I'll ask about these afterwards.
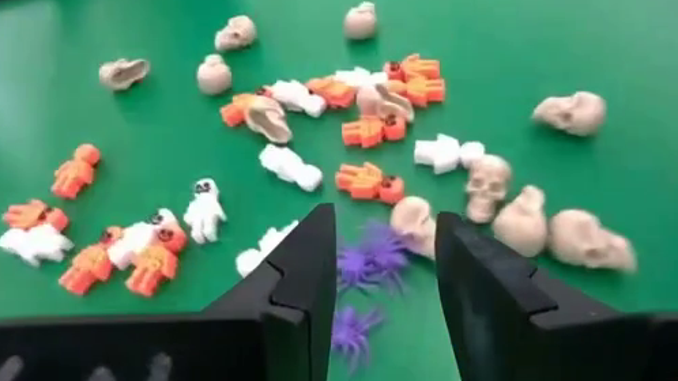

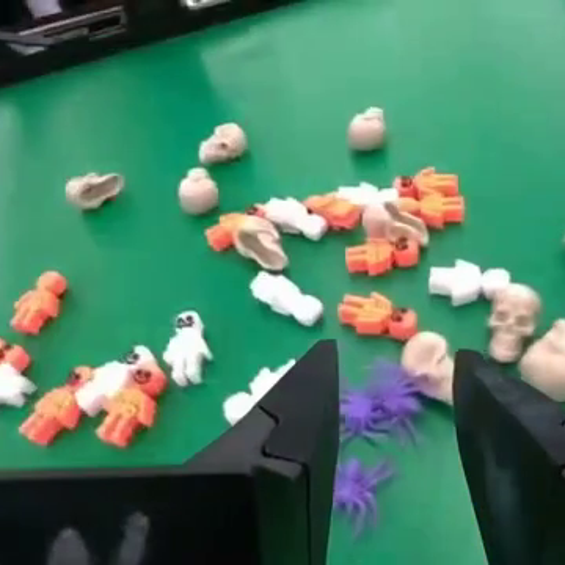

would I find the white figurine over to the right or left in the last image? left
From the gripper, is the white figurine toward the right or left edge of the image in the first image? left
